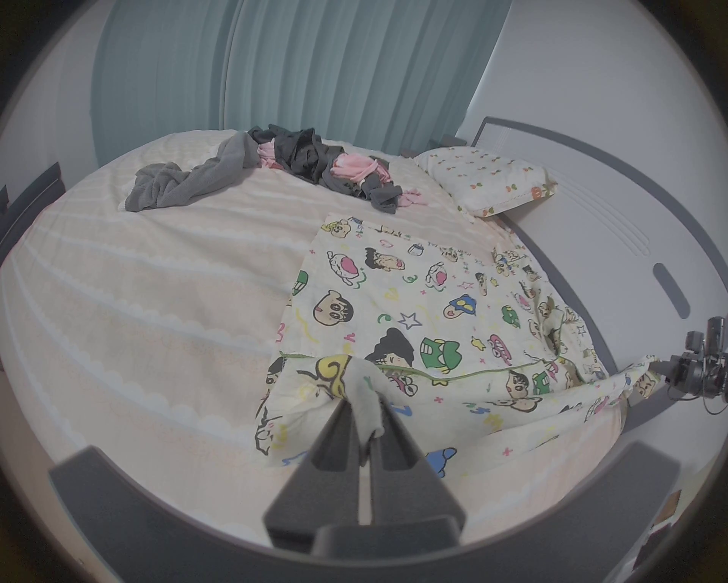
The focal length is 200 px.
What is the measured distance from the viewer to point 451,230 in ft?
1.433

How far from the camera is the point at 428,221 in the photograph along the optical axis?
0.437 meters

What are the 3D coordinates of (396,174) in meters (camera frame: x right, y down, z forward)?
(0.125, -0.444, 0.670)

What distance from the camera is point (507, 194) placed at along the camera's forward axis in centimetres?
53.7

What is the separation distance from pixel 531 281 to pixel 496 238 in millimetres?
200

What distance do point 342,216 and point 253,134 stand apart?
0.485 m

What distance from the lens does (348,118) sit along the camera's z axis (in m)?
1.063

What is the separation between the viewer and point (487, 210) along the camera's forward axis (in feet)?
1.877

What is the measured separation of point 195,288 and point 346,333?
0.178 m

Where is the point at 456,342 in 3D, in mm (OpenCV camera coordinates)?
(106, 58, 206)

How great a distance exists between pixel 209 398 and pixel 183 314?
0.095 metres

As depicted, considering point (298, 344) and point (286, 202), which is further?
point (286, 202)

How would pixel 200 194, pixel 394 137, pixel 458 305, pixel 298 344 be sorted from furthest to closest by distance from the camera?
pixel 394 137, pixel 200 194, pixel 458 305, pixel 298 344

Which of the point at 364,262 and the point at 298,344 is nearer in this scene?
the point at 298,344

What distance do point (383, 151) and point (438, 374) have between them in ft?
5.272

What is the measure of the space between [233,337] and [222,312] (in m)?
0.033

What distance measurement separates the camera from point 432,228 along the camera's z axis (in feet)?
1.369

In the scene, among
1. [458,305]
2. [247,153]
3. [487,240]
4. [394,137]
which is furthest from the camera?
[394,137]

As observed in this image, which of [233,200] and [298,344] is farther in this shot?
[233,200]

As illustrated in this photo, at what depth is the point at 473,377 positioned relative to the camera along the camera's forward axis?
0.571 ft

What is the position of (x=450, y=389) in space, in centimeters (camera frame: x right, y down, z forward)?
(8.0, 8.9, 15.9)

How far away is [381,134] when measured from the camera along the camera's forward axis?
117.4 centimetres

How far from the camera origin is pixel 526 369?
197mm
